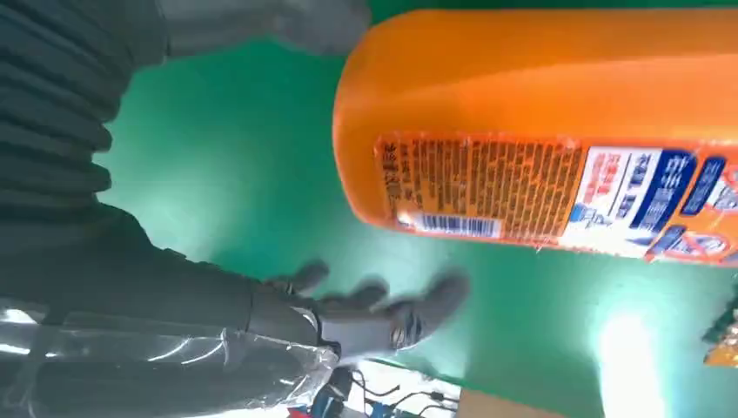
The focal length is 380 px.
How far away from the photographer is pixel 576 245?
13.6 cm

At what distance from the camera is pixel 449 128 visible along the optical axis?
0.119 metres

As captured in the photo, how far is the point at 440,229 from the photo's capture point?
0.499ft

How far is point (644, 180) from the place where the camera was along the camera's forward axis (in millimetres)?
108

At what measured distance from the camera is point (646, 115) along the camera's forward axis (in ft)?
0.328

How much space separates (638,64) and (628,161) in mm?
26

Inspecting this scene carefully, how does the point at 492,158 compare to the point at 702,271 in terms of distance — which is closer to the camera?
the point at 492,158

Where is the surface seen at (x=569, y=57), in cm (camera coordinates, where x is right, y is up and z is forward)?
(5.6, 4.3, 10.5)

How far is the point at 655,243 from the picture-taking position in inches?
4.82

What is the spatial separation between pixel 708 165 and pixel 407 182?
0.086m

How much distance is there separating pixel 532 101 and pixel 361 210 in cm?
7.9

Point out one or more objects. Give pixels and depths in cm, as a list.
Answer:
- bottle [557,131]: 10.8 cm

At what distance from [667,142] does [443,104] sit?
0.061 m

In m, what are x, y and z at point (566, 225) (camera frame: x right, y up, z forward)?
(0.067, -0.005, 0.128)

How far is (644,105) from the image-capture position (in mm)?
99

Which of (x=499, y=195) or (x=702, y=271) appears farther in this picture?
(x=702, y=271)

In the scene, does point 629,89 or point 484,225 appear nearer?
point 629,89

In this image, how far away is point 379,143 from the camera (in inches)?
5.17
